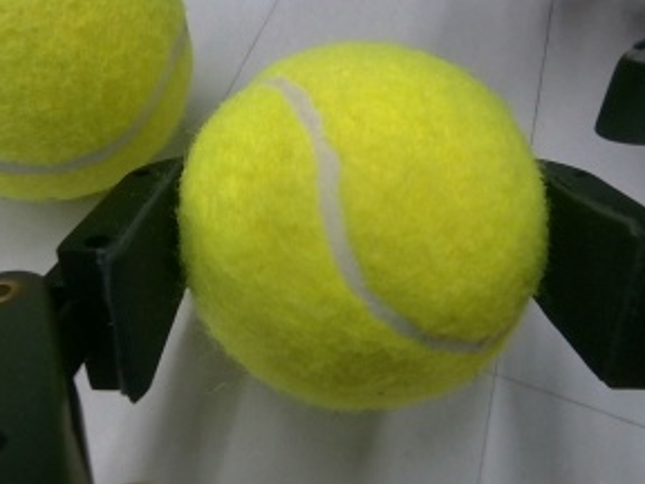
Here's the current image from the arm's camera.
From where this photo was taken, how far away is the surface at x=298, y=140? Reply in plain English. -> The depth is 62 millimetres.
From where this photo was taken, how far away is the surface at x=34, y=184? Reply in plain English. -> The depth is 94 millimetres.
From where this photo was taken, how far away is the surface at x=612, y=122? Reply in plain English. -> The depth is 80 millimetres.
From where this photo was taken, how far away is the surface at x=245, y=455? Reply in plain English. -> The depth is 106 millimetres.
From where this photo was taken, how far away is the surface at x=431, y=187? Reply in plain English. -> The depth is 61 millimetres.
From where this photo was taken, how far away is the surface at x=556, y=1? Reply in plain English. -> The depth is 182 millimetres.
